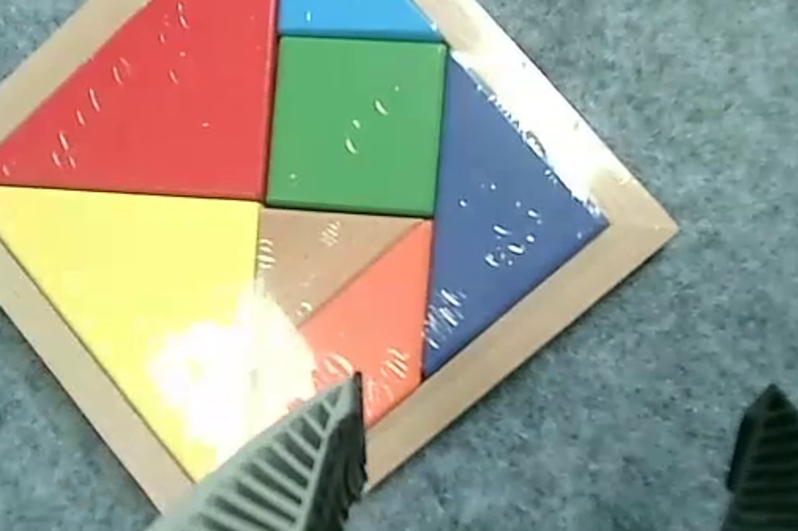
<question>What's the grasp width for the green square in millimeters? Roughly is fine. Digits only.</question>
<answer>46</answer>
